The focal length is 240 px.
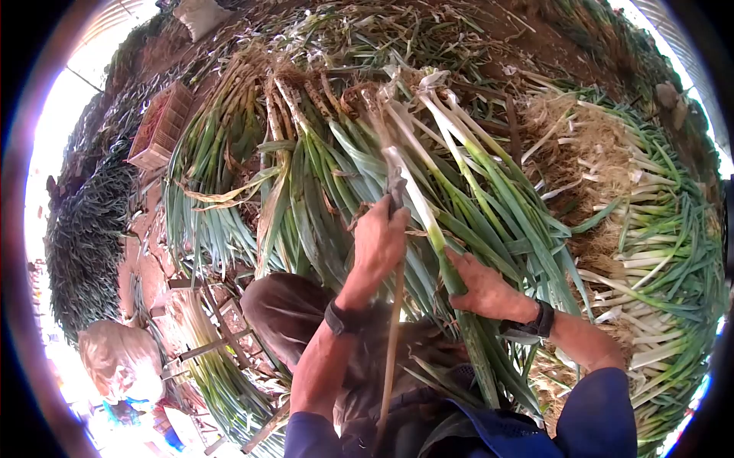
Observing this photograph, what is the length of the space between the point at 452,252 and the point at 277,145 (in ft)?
1.77

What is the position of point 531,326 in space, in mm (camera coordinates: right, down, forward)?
(225, 143, 285)

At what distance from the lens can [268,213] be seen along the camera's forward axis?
0.60 m

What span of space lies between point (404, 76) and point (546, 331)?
79.8cm

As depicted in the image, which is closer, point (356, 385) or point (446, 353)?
point (356, 385)

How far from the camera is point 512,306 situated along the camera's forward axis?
29.6 centimetres

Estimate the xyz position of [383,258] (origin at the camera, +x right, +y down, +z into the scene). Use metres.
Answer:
(0.000, 0.035, 0.317)

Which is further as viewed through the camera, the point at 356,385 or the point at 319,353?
the point at 356,385

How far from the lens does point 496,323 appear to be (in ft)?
1.20

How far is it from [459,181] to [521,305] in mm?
406

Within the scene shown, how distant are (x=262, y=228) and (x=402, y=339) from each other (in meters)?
0.49

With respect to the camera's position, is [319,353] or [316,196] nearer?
[319,353]

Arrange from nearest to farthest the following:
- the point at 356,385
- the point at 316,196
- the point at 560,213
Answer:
1. the point at 356,385
2. the point at 316,196
3. the point at 560,213

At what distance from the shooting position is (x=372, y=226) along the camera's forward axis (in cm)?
33.3

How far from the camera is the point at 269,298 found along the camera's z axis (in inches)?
15.67

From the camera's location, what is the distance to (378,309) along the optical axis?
17.40 inches

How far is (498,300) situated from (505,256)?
0.19 m

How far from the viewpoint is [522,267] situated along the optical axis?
0.47 meters

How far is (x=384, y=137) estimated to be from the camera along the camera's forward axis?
583 mm

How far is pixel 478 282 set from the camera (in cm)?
34.0

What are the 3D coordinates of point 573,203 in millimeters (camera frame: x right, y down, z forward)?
(780, -121, 728)

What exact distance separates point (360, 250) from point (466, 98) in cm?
74.2

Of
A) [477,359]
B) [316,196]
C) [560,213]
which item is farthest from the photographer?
[560,213]
